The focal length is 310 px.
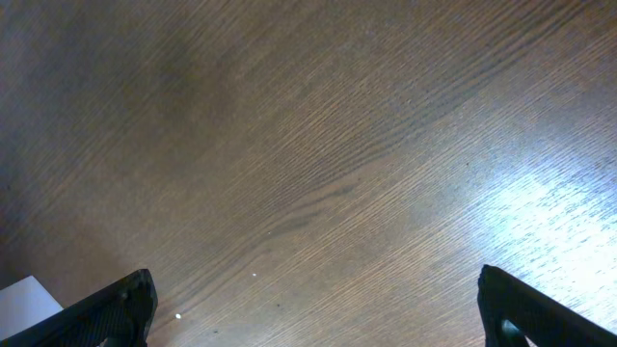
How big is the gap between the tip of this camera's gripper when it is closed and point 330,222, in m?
0.187

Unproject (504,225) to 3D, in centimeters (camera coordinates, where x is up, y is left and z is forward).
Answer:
(-4.4, -16.7, 26.1)

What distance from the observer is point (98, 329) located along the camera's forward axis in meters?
0.066

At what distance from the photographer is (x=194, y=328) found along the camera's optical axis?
1.060 feet

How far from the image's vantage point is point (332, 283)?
29.2 centimetres

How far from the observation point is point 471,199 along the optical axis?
0.260m

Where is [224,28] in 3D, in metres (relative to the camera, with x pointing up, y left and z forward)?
(0.120, 0.068, 0.260)

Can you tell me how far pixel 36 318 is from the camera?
31.8cm

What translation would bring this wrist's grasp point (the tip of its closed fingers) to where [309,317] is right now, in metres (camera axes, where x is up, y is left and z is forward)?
(-0.106, -0.004, 0.207)

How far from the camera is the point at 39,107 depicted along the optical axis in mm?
298

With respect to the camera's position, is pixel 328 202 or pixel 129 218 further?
pixel 129 218

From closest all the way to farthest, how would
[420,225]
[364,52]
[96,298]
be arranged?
[96,298], [364,52], [420,225]

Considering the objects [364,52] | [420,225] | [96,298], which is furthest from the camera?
[420,225]

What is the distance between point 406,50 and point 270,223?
0.186 m

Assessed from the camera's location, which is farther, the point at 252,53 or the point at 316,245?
the point at 316,245

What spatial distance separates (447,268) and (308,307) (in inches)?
5.27

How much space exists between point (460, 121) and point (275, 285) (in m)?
0.220

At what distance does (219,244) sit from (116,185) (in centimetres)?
11.6

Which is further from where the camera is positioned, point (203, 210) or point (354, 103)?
point (203, 210)

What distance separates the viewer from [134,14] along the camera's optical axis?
26.8 cm

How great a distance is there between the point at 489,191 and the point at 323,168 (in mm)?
139

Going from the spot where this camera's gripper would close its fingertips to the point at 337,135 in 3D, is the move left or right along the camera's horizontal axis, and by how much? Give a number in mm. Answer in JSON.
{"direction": "right", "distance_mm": 27}

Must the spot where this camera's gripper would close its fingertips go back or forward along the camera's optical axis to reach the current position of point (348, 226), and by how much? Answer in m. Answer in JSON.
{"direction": "forward", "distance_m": 0.184}

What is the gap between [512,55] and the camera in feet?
0.773

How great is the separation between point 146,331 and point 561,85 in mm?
302

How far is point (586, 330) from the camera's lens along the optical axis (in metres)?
0.060

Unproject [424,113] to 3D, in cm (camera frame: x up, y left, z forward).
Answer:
(4.8, -9.6, 25.2)
